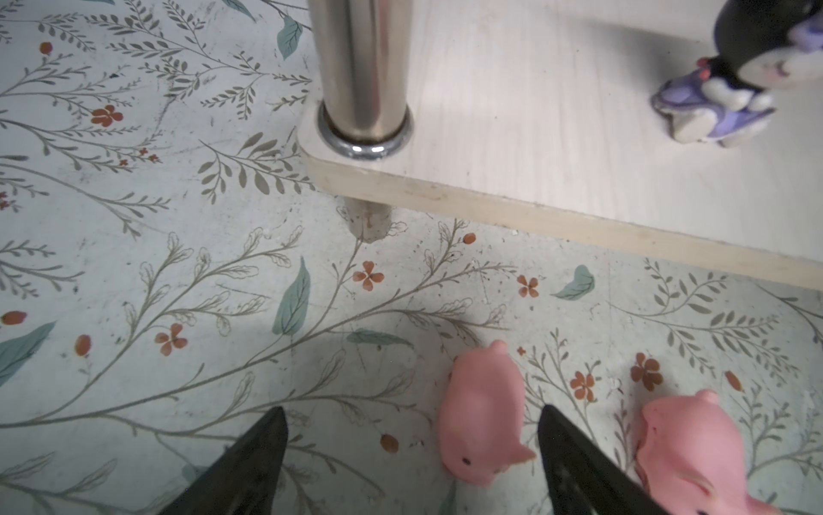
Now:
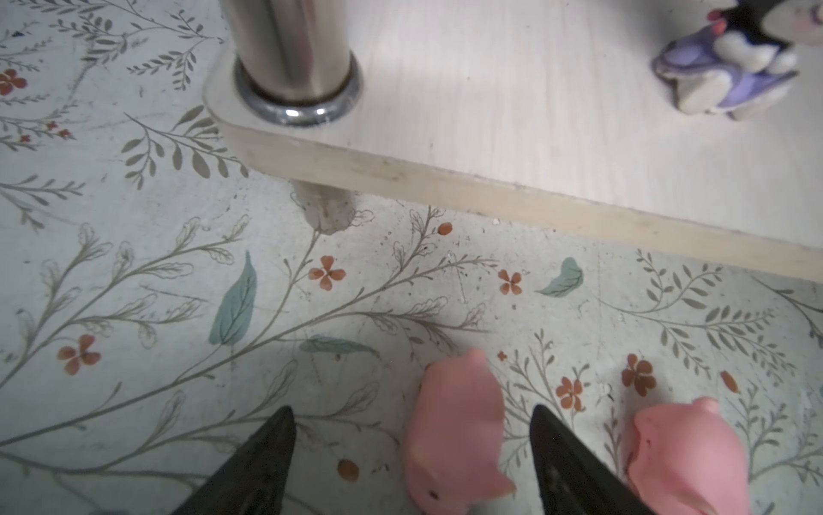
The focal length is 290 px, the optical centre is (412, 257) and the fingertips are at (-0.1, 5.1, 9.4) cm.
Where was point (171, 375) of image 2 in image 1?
[243, 358]
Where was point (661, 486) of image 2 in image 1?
[664, 466]
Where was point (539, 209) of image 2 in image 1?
[554, 223]
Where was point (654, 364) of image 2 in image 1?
[661, 362]
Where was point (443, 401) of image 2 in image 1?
[472, 384]
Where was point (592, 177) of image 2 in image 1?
[599, 197]
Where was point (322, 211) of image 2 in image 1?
[366, 223]
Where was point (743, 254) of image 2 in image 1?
[732, 262]
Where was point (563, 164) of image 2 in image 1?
[574, 186]
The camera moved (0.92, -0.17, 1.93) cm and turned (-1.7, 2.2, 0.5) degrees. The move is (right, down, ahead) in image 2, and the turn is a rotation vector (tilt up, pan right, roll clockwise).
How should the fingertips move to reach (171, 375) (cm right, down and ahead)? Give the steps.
In image 1: (243, 358)
Lens distortion: small
Without the rotation = (243, 358) rotated by (1.7, -2.2, -0.5) degrees = (230, 352)
Parallax in x = 230 - 171 = 59 px
Pixels from centre = 230 - 412 = -182 px
Depth = (focal length * move right - pixels from centre * move ahead) / parallax = (290 * 0.92 - (-182) * 1.93) / 59 = (266.8 - (-351.26)) / 59 = 618.06 / 59 = 10.5 cm
Right of the camera ≈ -8.8 cm
Down from the camera ≈ 4.0 cm
Offset = (right, down, depth) - fingertips = (-8.8, 4.0, 10.5) - (-0.1, 5.1, 9.4) = (-8.7, -1.1, 1.1) cm
Is that point where the fingertips would close? no
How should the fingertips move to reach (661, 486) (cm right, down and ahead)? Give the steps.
In image 1: (664, 466)
Lens distortion: small
Without the rotation = (664, 466) rotated by (1.7, -2.2, -0.5) degrees = (642, 445)
Parallax in y = 445 - 486 = -41 px
Pixels from centre = 445 - 257 = 188 px
Depth = (focal length * move down - pixels from centre * move ahead) / parallax = (290 * (-0.17) - 188 * 1.93) / (-41) = (-49.3 - 362.84) / (-41) = -412.14 / (-41) = 10.1 cm
Right of the camera ≈ 8.7 cm
Down from the camera ≈ 7.5 cm
Offset = (right, down, depth) - fingertips = (8.7, 7.5, 10.1) - (-0.1, 5.1, 9.4) = (8.8, 2.4, 0.7) cm
Is that point where the fingertips would close? no
